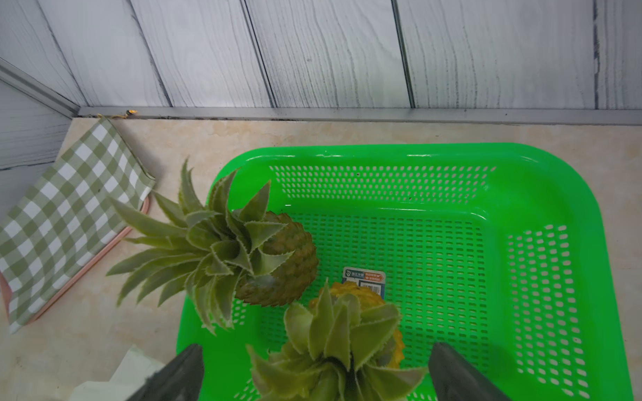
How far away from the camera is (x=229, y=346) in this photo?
10.38 inches

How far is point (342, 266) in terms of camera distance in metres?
0.308

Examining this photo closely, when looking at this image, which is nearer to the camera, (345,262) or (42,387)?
(345,262)

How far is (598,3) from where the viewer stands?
8.86 inches

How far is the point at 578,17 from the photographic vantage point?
0.768 ft

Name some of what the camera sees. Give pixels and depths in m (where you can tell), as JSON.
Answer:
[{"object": "yellow pineapple", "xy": [355, 318]}, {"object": "paper label", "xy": [363, 280], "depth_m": 0.298}]

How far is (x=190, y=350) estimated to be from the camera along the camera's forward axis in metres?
0.083

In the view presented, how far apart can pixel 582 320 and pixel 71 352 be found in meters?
0.645

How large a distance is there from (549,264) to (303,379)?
248mm

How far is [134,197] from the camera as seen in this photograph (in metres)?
0.406

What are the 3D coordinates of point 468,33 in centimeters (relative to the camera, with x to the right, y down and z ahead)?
(16.0, -16.8, 26.7)

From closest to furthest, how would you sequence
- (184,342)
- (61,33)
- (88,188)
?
(184,342), (61,33), (88,188)

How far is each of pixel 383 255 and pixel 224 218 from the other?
0.697ft

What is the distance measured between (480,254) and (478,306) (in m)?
0.056

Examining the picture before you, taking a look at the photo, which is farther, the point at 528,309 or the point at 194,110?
the point at 194,110

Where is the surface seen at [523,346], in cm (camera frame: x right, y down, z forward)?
(20.7, 13.9, 23.3)

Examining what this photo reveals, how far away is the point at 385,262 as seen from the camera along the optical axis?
0.982 ft

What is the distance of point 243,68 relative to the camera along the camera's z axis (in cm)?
36.2
